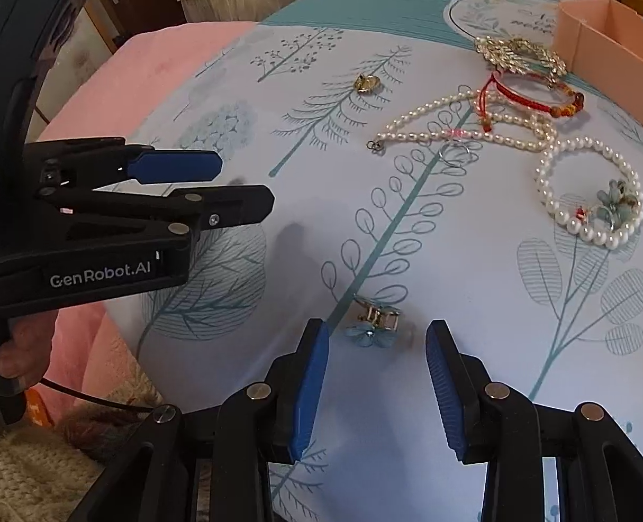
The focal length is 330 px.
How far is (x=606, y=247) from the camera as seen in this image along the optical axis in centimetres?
11.1

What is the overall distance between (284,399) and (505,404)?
5.5 cm

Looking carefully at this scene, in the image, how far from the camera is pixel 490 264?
0.13 meters

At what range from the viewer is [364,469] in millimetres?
109

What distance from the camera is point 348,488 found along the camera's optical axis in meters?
0.11

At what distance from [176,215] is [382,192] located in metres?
0.10

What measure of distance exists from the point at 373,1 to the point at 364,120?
0.788ft

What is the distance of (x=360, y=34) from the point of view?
0.827ft

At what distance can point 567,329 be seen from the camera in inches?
4.14

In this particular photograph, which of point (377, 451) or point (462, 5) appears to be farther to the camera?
point (462, 5)

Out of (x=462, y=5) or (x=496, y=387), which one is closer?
(x=496, y=387)

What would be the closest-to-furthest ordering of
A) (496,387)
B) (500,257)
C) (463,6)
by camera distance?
(496,387)
(500,257)
(463,6)

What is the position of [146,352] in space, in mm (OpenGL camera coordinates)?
(-103, -52, -164)

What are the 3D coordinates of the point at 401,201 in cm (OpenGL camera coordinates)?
(4.0, 3.0, -15.6)

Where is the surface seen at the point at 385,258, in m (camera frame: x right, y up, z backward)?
(0.029, 0.001, -0.146)

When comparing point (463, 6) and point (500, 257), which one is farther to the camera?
point (463, 6)

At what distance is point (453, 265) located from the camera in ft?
0.44

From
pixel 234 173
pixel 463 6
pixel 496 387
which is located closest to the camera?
pixel 496 387

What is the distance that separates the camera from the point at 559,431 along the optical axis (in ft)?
0.18

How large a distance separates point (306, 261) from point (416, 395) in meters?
0.08

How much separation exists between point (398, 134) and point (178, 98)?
0.26 meters

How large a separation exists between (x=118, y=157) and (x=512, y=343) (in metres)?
0.21

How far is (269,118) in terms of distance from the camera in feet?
0.73
